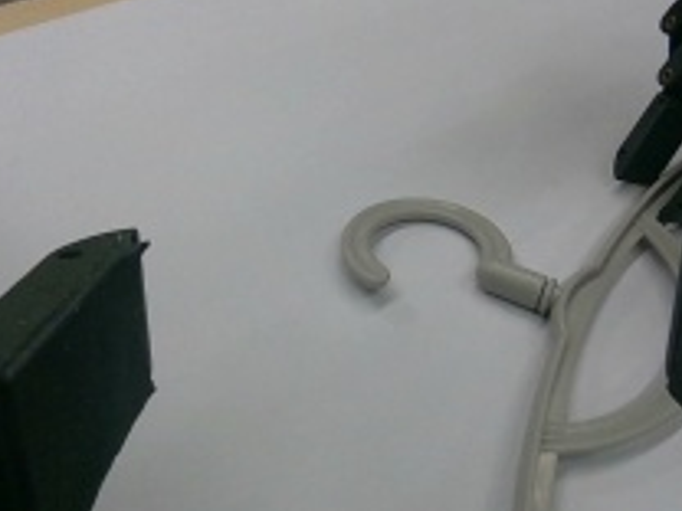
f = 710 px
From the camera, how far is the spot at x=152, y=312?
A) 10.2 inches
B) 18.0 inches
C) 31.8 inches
A

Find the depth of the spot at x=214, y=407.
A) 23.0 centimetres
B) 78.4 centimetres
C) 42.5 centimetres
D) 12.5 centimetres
A

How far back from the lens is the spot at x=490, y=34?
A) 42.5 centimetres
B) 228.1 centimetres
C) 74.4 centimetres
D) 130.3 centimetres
A

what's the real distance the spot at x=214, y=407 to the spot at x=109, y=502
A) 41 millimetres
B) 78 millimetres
A

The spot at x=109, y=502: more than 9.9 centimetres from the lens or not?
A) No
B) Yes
B

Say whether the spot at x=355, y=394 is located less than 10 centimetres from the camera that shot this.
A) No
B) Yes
A

